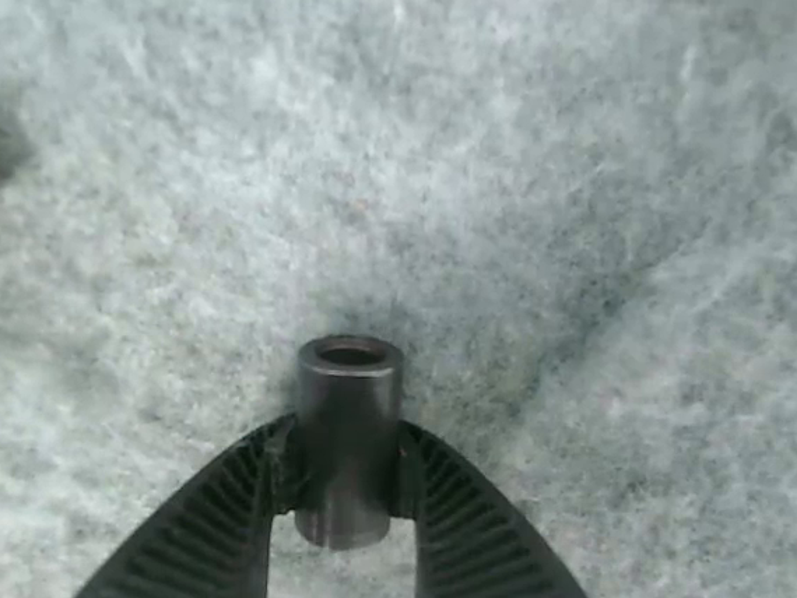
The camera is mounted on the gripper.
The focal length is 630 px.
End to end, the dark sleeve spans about 37 millimeters.
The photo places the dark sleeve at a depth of 103 millimeters.
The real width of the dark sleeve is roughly 16 millimeters.
